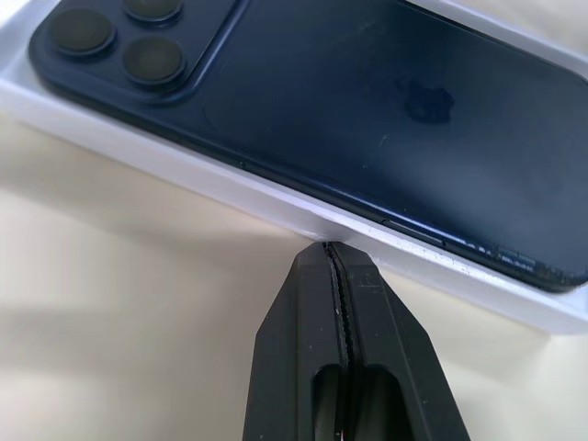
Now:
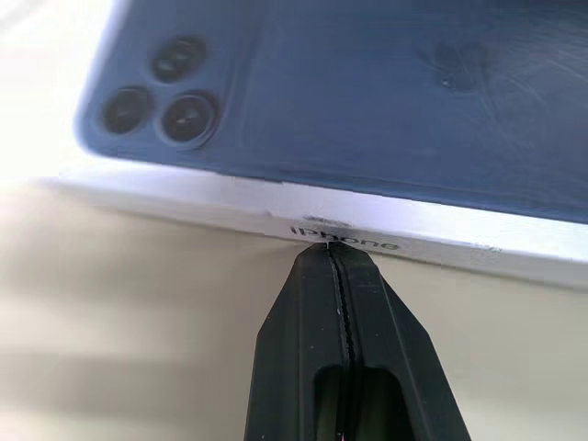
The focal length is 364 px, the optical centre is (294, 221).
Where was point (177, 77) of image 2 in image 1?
moved
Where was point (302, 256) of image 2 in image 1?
on the gripper
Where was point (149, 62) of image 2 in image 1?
out of view
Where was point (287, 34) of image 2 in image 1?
out of view
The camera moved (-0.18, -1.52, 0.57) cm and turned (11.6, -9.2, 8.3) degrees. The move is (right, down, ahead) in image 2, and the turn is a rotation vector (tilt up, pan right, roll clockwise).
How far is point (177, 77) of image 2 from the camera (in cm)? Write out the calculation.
In image 1: it moved, so can't triangulate
Depth ≈ 9.3 cm
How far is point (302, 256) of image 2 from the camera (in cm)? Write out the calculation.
In image 1: it moves with the camera, so can't triangulate
Depth ≈ 7.7 cm
